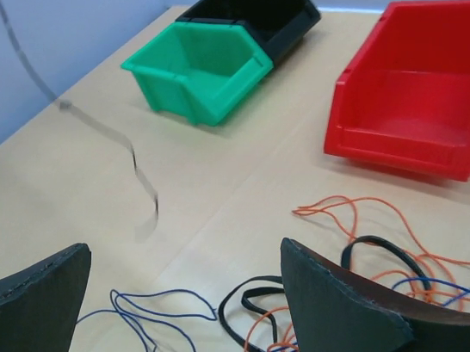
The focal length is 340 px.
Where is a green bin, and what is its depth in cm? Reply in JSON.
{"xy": [197, 69], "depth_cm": 56.0}
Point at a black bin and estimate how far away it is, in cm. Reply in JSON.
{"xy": [277, 21], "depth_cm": 53.3}
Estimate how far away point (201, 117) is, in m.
0.457
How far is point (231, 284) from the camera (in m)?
0.311
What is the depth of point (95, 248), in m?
0.399
